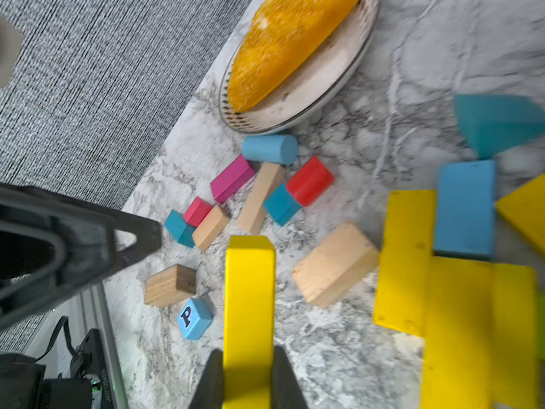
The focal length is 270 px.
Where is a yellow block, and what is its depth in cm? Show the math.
Pixel: (251, 260)
Opposite edges: (223, 347), (273, 348)
Size in pixels = √((273 − 223)² + (348 − 347)²) = 50 px
Physical size ≈ 1.4 cm
Depth = focal length × physical size / size in pixels = 270 × 1.4 / 50 = 7.6 cm
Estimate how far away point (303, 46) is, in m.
0.282
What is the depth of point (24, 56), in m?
0.422
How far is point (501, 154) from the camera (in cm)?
18.3
